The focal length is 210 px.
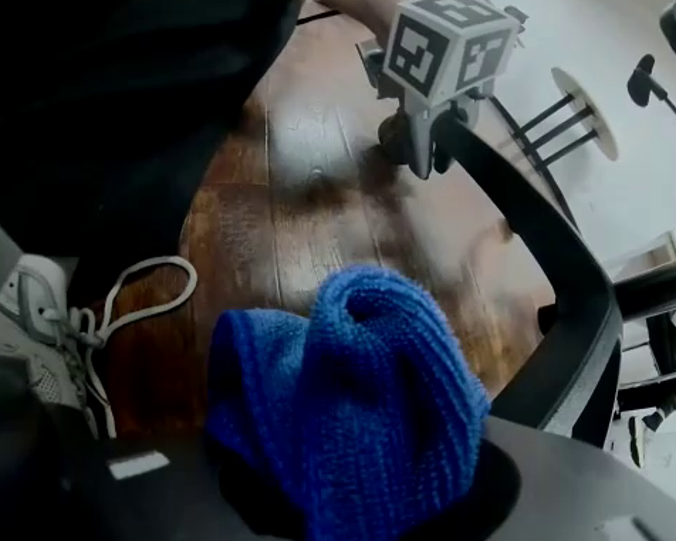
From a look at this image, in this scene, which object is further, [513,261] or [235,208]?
[513,261]

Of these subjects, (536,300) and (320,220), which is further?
(536,300)

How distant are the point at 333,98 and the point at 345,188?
0.215 m

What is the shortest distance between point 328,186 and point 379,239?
3.13 inches

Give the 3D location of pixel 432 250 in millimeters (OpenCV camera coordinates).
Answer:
(120, -27, 256)

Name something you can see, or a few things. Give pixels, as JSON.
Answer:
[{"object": "blue cloth", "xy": [351, 405]}]

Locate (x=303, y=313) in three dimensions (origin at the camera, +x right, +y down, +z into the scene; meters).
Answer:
(-0.027, 0.032, 0.164)

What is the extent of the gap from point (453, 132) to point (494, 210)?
1.004 ft

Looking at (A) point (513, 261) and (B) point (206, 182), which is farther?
(A) point (513, 261)

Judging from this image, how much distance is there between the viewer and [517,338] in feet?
0.887

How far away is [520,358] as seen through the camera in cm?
25.4

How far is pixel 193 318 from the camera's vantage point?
134 millimetres

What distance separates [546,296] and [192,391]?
689 mm

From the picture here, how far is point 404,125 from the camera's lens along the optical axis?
198 millimetres

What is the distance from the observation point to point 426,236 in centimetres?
26.2

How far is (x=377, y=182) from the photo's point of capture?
10.37 inches

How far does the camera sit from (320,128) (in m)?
0.267

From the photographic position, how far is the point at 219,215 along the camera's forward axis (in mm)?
170
